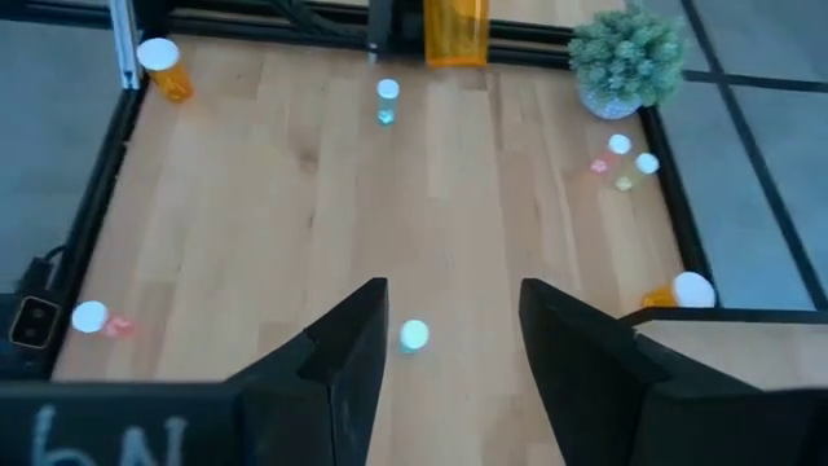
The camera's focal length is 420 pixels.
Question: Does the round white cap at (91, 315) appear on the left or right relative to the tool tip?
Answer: left

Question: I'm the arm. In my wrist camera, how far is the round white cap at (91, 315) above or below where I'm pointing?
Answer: down: 14.6 cm

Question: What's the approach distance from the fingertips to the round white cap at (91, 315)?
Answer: about 22.9 cm

